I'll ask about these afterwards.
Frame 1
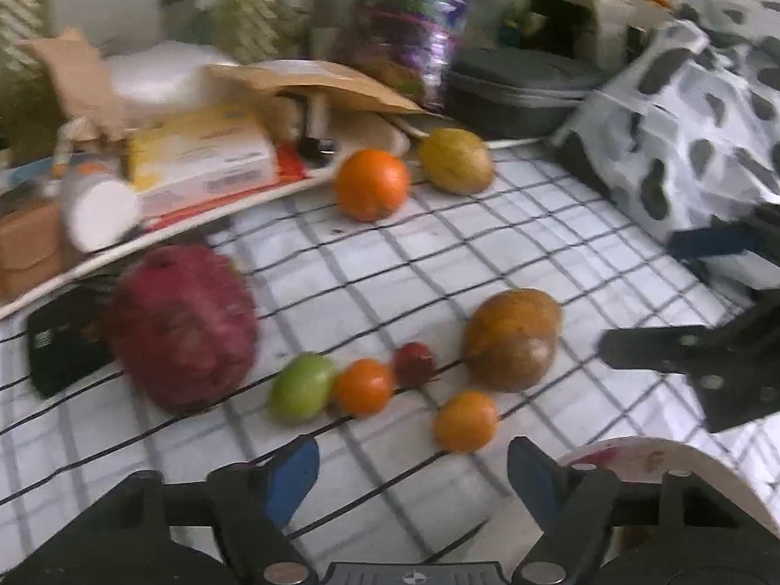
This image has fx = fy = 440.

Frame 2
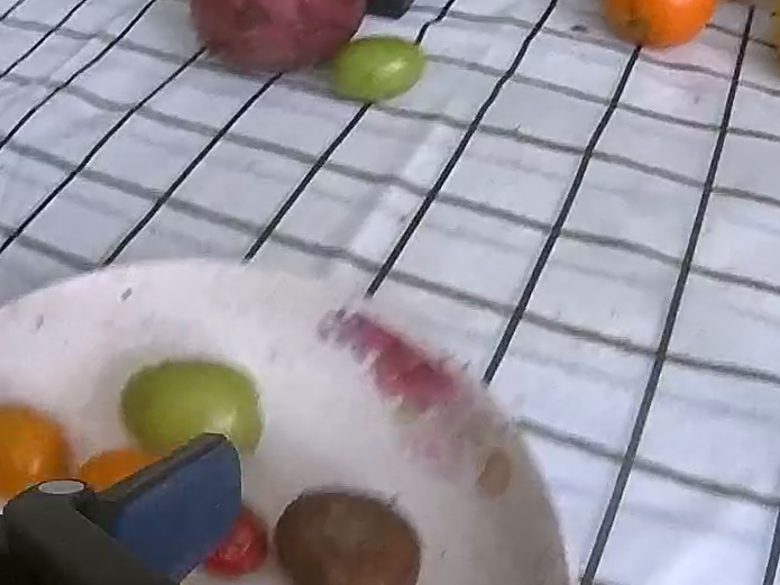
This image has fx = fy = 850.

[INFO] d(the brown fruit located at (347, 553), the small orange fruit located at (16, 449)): 95 mm
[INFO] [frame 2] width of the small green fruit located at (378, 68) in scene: 39 mm
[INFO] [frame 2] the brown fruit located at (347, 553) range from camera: 182 mm
